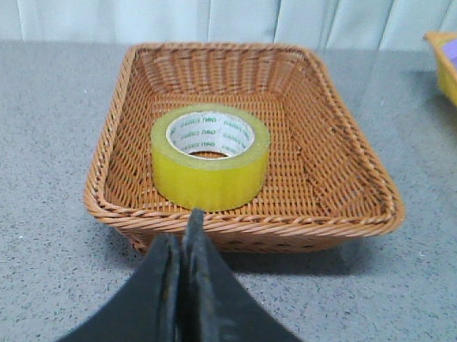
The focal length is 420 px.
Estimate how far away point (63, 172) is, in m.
0.444
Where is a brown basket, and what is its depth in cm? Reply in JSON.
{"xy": [327, 193], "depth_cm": 39.5}
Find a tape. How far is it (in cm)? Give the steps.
Position in the image: (220, 184)
Edge pixels: (152, 157), (267, 157)
Apparent span = 267 - 152 = 115 px
Actual span ≈ 10.2 cm
Depth = focal length × actual span / apparent span = 420 × 10.2 / 115 = 37.3 cm
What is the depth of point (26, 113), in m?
0.539
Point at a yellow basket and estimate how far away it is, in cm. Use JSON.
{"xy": [447, 73], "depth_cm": 54.2}
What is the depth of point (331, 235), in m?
0.296
